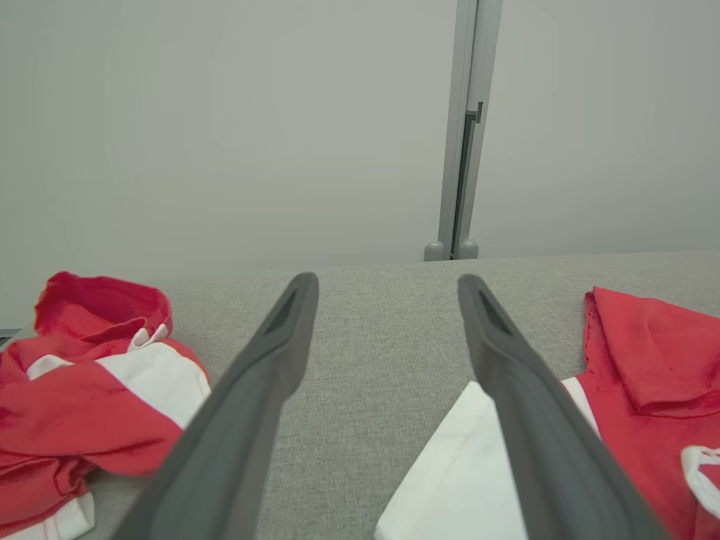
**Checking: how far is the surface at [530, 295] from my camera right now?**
34.2 cm.

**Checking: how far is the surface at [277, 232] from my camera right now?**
71.3 cm.

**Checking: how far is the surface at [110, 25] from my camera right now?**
54.2 cm.

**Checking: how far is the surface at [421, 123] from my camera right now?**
60.8 cm.

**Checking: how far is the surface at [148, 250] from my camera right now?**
73.2 cm.

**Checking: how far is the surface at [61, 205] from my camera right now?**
68.4 cm.

